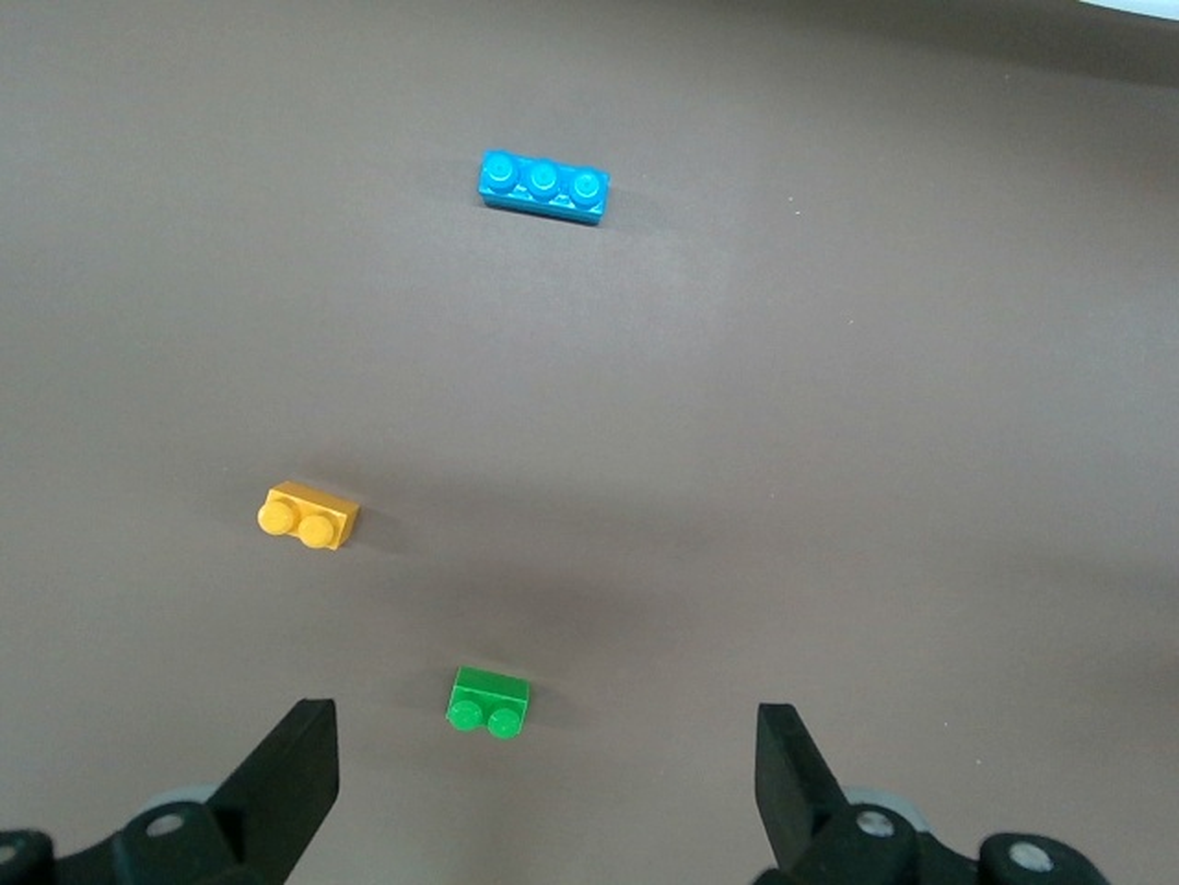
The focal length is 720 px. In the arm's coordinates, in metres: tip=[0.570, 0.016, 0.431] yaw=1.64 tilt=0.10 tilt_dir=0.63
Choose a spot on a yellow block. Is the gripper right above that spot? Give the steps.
Yellow block: pixel (301, 511)
Where the gripper would land: (556, 436)
Gap right in the image: about -0.199 m
Gap up in the image: about -0.045 m
Image right, in the arm's axes = (cos(yaw), sin(yaw)) = (cos(1.64), sin(1.64)) = (-0.069, 0.998)
Image up, in the arm's axes = (-sin(yaw), cos(yaw)) = (-0.998, -0.069)
Move = gap right * image right + gap up * image up = -0.199 * (-0.069, 0.998) + (-0.045) * (-0.998, -0.069) = (0.059, -0.195) m
New position = tip + move = (0.570, 0.016) + (0.059, -0.195) = (0.629, -0.179) m
Distance to move = sqrt(0.059^2 + (-0.195)^2) = 0.204 m
Lined up (within 0.02 m)? 0.204 >= 0.02, so no
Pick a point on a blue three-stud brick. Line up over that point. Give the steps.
Blue three-stud brick: pixel (518, 183)
Where the gripper would land: (556, 436)
Gap right in the image: about -0.022 m
Gap up in the image: about 0.196 m
Image right, in the arm's axes = (cos(yaw), sin(yaw)) = (cos(1.64), sin(1.64)) = (-0.069, 0.998)
Image up, in the arm's axes = (-sin(yaw), cos(yaw)) = (-0.998, -0.069)
Move = gap right * image right + gap up * image up = -0.022 * (-0.069, 0.998) + 0.196 * (-0.998, -0.069) = (-0.194, -0.035) m
New position = tip + move = (0.570, 0.016) + (-0.194, -0.035) = (0.376, -0.019) m
Distance to move = sqrt((-0.194)^2 + (-0.035)^2) = 0.197 m
Lined up before the move (within 0.02 m)? 0.197 >= 0.02, so no
